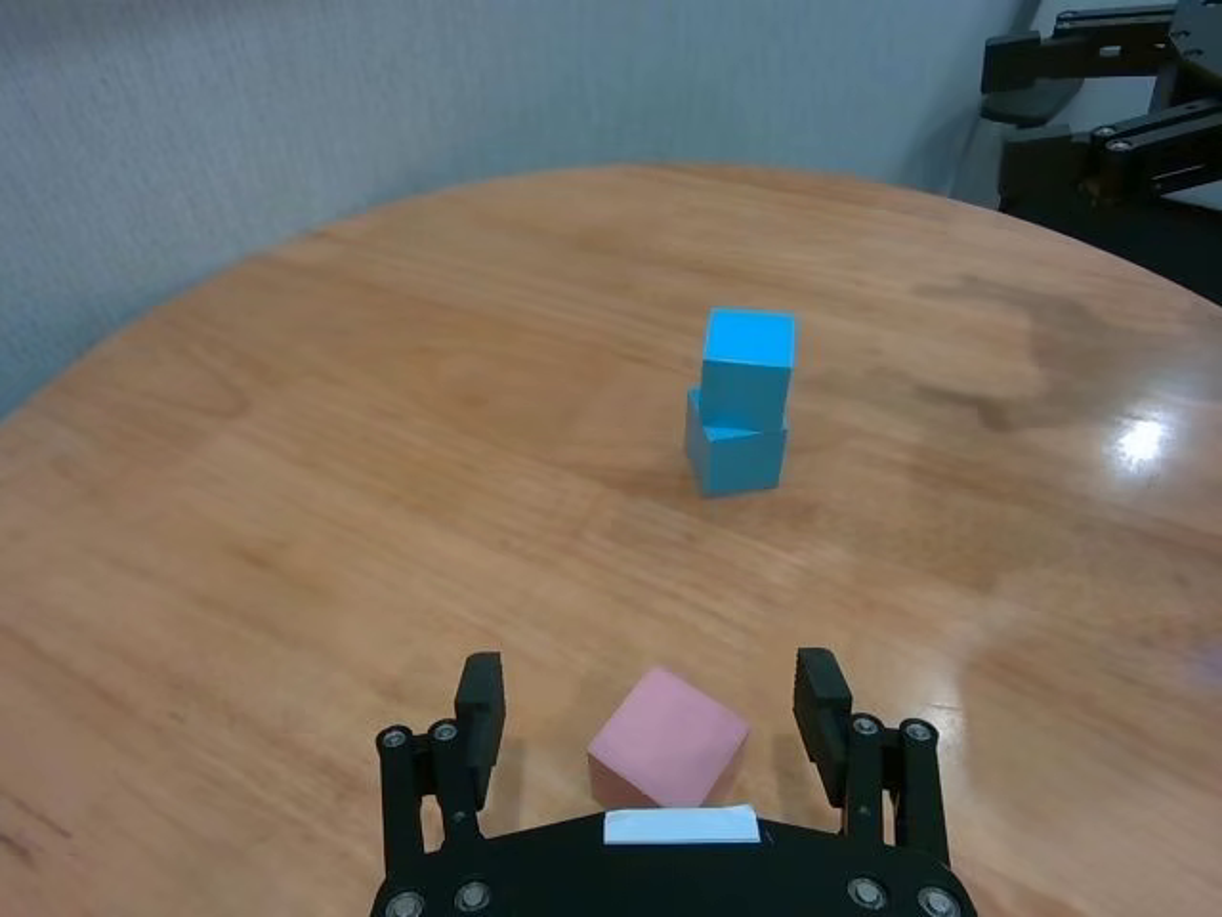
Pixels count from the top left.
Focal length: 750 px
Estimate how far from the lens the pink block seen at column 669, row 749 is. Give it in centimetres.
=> 18.4 centimetres
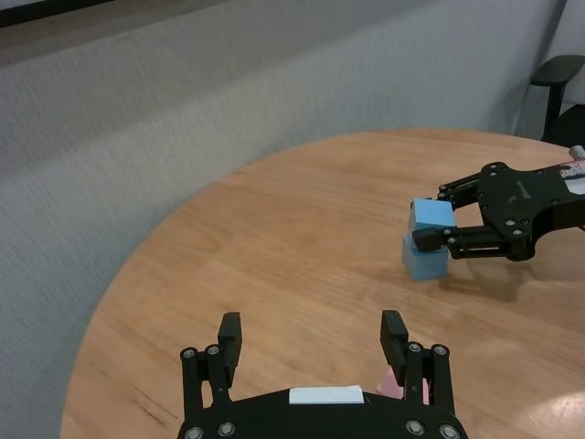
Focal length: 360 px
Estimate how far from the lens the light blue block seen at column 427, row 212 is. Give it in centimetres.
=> 29.1 centimetres
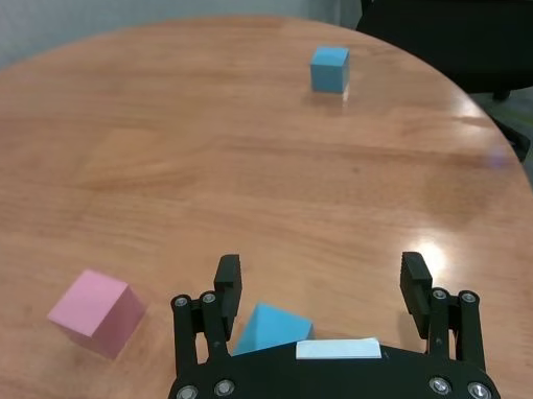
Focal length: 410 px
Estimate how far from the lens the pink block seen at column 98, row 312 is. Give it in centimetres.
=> 20.7 centimetres
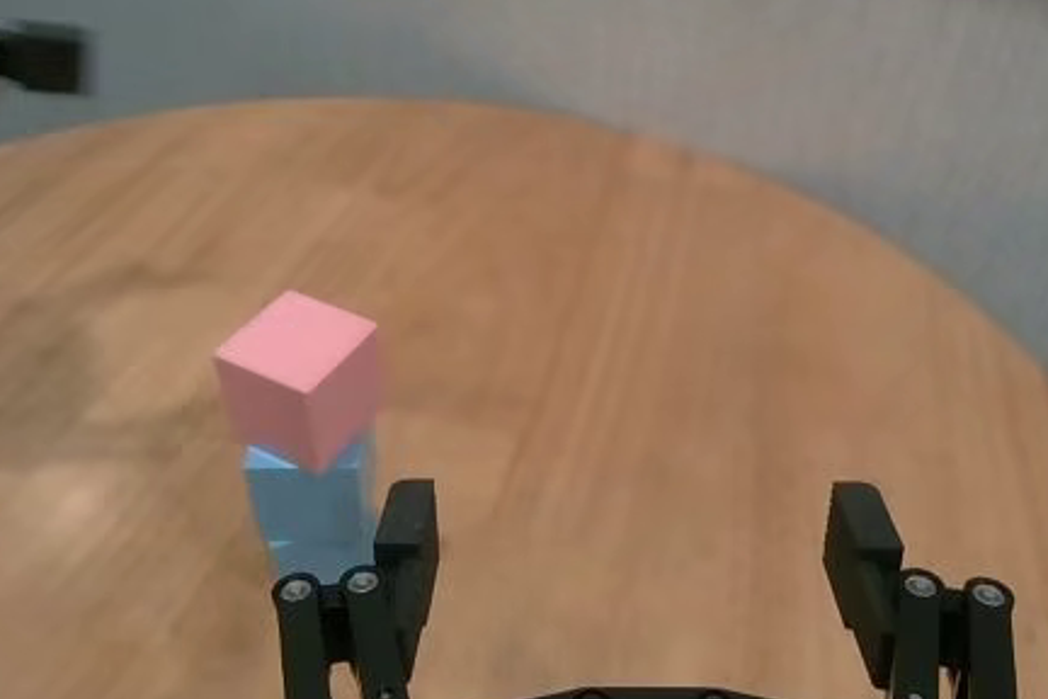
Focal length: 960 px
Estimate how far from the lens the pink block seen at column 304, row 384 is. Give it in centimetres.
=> 23.2 centimetres
